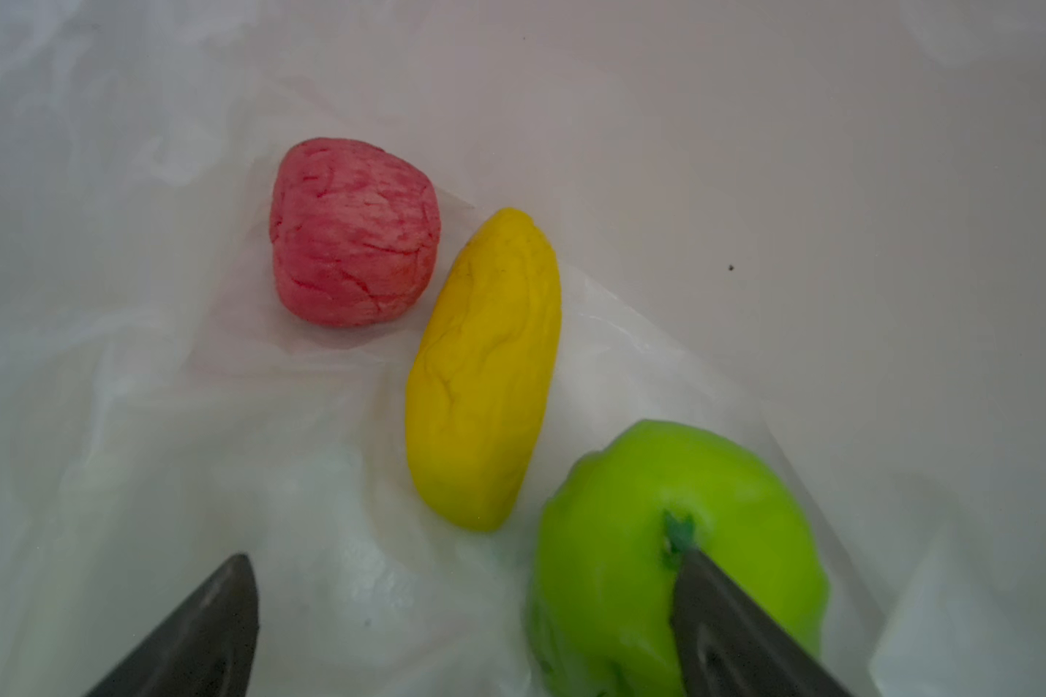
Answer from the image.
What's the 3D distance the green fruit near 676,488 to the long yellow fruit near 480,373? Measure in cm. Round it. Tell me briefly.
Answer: Best guess: 7 cm.
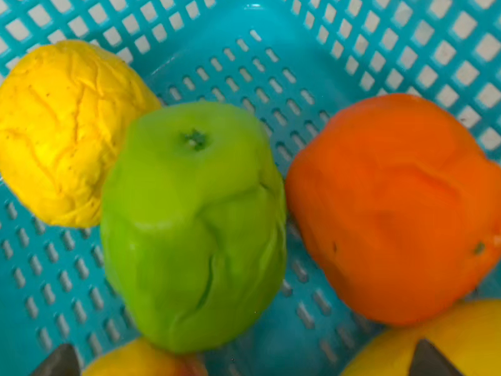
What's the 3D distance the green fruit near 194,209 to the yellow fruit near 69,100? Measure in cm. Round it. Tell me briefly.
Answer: Best guess: 7 cm.
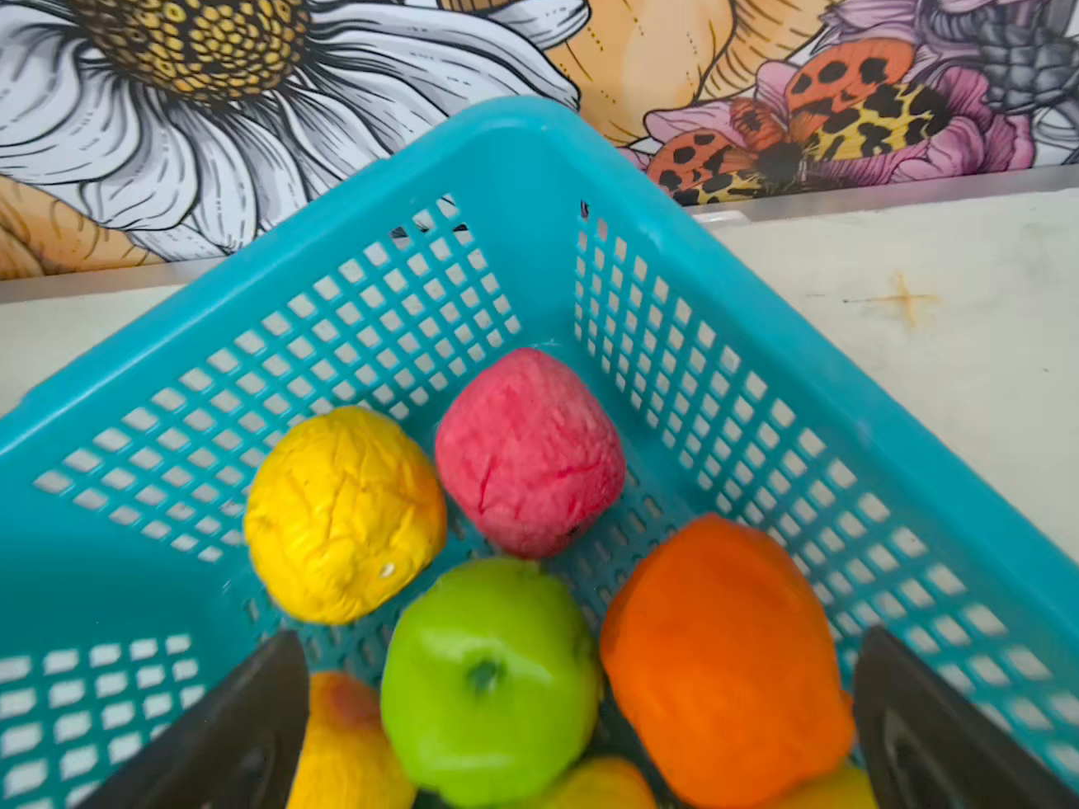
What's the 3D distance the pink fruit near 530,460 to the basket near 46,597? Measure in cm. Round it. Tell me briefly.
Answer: Best guess: 17 cm.
